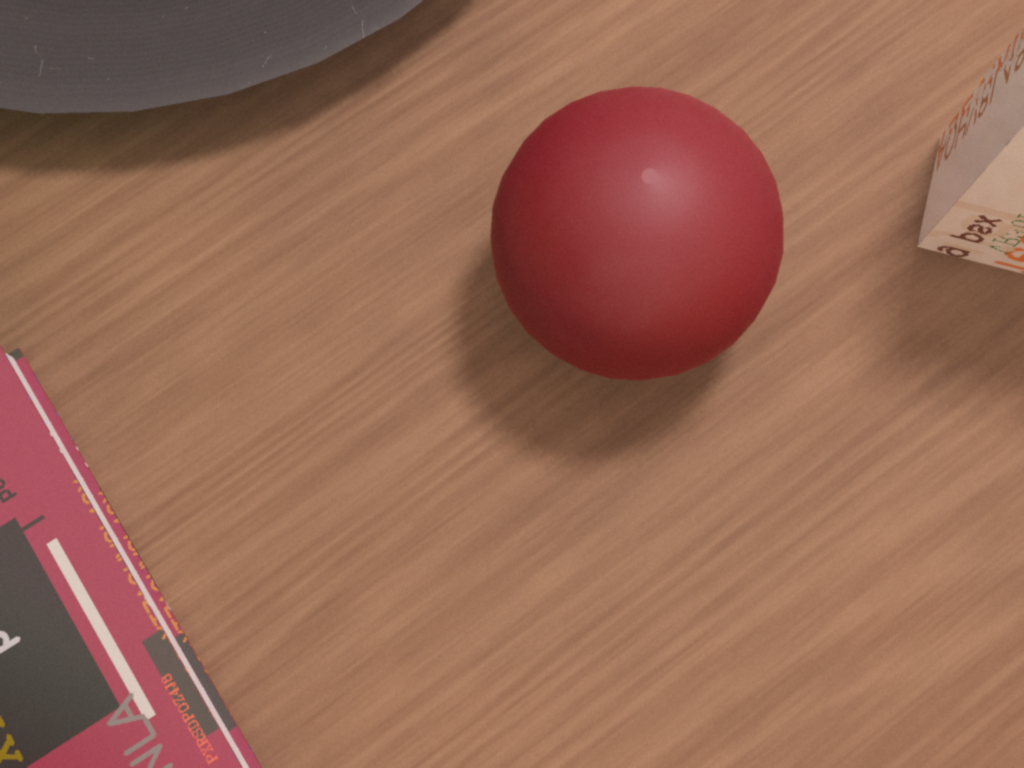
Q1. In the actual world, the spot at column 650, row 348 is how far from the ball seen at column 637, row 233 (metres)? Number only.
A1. 0.023

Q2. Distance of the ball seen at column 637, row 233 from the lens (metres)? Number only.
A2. 0.213

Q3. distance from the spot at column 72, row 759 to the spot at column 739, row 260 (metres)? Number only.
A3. 0.153

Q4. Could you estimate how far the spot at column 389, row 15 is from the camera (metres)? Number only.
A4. 0.263

